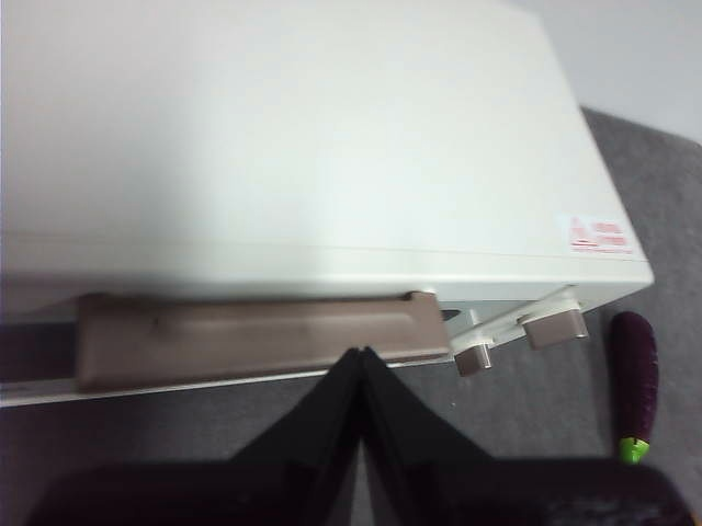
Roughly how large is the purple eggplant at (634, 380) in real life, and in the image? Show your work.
Real size ≈ 15.1 cm
Endpoints: (628, 313), (641, 456)
Apparent size = √((641 − 628)² + (456 − 313)²) = 144 px
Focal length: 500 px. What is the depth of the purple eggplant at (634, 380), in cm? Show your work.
Depth = focal length × real size / apparent size = 500 × 15.1 / 144 = 52.4 cm
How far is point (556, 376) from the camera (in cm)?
50.3
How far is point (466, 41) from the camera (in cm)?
29.7
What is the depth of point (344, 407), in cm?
9.7
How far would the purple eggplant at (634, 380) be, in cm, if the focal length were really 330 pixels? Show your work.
Depth = focal length × real size / apparent size = 330 × 15.1 / 144 = 34.6 cm
